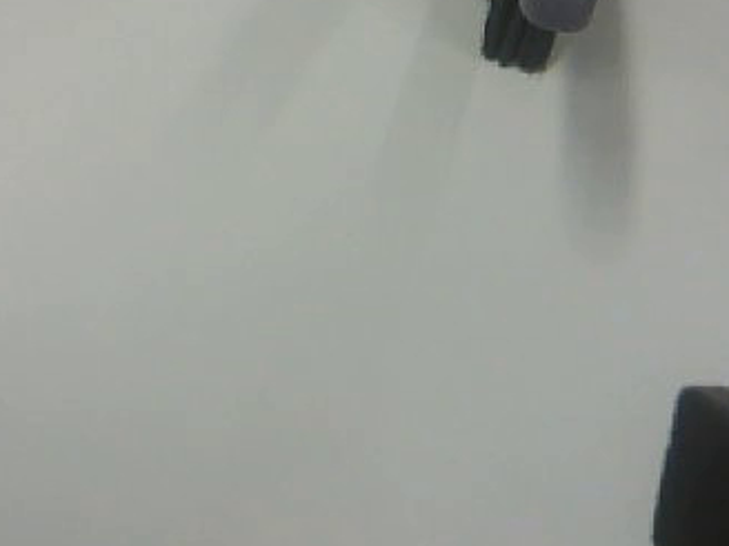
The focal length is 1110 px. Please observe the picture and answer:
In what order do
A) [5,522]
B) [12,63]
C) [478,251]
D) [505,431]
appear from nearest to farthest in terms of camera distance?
[5,522] → [505,431] → [478,251] → [12,63]

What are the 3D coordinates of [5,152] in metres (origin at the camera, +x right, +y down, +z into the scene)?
(-0.163, -0.055, 0.494)

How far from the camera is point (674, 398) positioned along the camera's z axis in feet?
1.464

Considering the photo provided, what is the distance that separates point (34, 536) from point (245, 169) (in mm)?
190

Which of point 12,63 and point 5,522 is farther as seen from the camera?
point 12,63

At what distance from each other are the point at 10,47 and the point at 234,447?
0.830 ft

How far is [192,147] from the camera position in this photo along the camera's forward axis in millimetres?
508

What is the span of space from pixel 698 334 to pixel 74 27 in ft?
1.091

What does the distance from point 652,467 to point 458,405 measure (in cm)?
7.3

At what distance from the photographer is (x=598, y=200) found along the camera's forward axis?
51.1 centimetres

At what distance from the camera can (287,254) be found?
473 millimetres

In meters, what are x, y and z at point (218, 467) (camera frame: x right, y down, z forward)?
(-0.053, 0.070, 0.407)

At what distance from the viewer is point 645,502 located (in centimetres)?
41.6

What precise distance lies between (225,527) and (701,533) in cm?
29.5

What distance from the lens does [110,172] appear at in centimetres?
49.4

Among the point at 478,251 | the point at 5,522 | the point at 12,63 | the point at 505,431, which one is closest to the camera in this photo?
the point at 5,522

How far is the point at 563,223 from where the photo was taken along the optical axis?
1.639 feet

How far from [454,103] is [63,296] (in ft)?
0.703

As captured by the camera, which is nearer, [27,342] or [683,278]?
[27,342]

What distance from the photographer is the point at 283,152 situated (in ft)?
1.681

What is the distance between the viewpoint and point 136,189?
488mm

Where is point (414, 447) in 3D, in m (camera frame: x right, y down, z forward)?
(0.018, 0.064, 0.421)

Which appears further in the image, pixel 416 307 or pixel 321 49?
pixel 321 49
